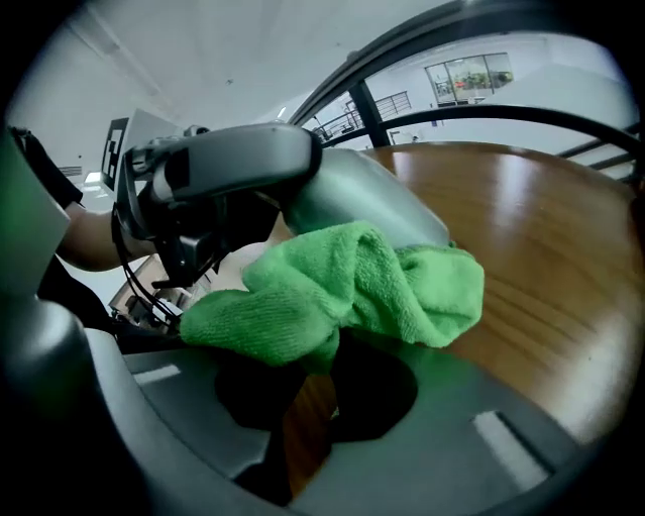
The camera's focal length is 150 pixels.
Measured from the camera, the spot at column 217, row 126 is 103 inches away.
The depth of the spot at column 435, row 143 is 9 inches.
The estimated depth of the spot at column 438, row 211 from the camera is 6 inches.
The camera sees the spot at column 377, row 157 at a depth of 13 inches.
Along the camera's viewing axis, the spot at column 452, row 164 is 7 inches out.
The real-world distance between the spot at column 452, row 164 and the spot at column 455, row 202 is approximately 4 inches.
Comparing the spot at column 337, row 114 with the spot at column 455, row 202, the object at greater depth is the spot at column 337, row 114.
